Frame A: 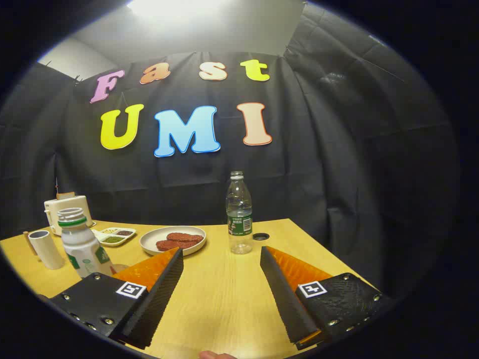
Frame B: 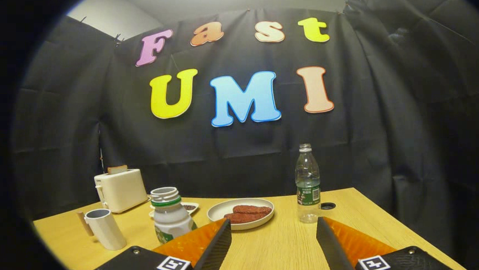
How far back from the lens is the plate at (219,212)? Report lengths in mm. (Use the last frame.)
501 millimetres from the camera.

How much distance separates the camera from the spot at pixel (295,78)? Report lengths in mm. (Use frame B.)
857 millimetres.

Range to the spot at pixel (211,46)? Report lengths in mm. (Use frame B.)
The spot at pixel (211,46) sits about 972 millimetres away.

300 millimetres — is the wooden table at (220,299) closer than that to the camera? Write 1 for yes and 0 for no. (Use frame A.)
1

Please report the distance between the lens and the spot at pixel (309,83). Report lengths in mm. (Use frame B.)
It's about 842 millimetres away.

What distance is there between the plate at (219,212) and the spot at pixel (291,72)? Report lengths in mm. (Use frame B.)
My estimate is 809 millimetres.

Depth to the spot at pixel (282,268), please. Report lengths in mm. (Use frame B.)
Roughly 211 millimetres from the viewpoint.

